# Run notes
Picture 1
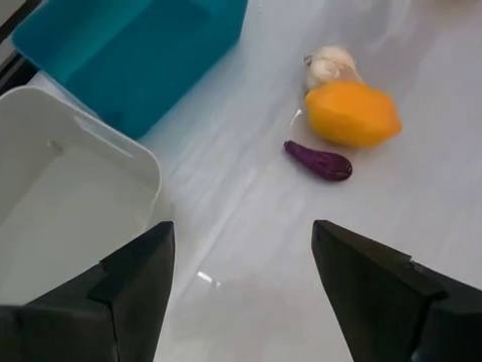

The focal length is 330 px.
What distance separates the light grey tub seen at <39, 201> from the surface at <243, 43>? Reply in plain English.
I'd say 24.7 cm.
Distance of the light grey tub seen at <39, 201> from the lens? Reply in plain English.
About 27.1 cm from the camera.
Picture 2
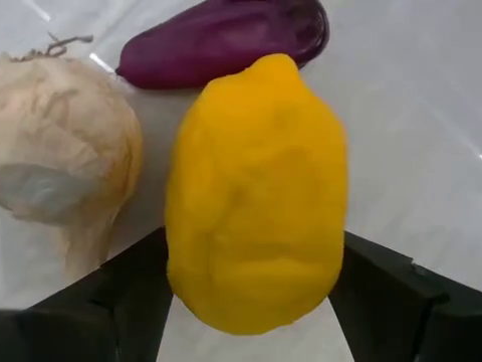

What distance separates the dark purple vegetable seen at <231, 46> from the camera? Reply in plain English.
I'd say 8.0 cm.
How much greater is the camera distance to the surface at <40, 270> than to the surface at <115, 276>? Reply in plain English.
By about 2.5 cm.
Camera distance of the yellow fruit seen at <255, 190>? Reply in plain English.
6.7 cm, roughly.
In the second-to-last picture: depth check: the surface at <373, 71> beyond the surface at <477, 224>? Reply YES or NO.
YES
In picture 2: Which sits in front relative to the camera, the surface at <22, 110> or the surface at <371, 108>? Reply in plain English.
Going with the surface at <22, 110>.
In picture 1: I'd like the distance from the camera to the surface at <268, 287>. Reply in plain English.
About 25.6 cm from the camera.
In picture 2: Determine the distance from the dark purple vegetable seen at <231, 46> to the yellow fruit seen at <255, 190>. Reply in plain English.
About 3.7 cm, straight-line.
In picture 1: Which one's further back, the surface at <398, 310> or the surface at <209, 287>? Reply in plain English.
I'd go with the surface at <209, 287>.
